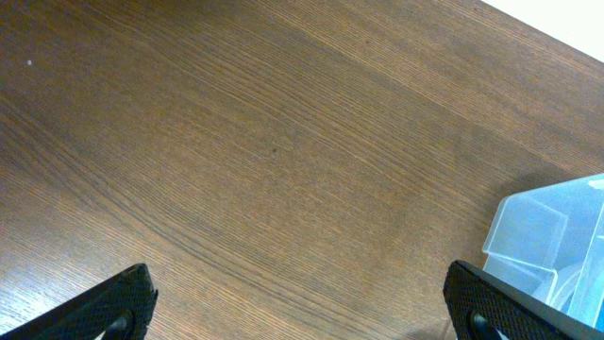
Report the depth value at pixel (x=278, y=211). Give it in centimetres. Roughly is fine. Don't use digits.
Thirty-two centimetres
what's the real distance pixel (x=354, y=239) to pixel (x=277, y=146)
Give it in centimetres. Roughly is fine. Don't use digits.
Thirteen centimetres
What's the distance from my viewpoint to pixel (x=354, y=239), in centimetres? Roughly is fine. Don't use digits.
Thirty-two centimetres
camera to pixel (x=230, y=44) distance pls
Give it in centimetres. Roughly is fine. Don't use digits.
Thirty-four centimetres
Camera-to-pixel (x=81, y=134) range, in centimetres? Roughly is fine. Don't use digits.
Thirty-two centimetres
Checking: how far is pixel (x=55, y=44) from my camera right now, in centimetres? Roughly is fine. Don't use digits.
Thirty-three centimetres
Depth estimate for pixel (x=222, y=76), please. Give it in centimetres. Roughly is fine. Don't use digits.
Thirty-four centimetres
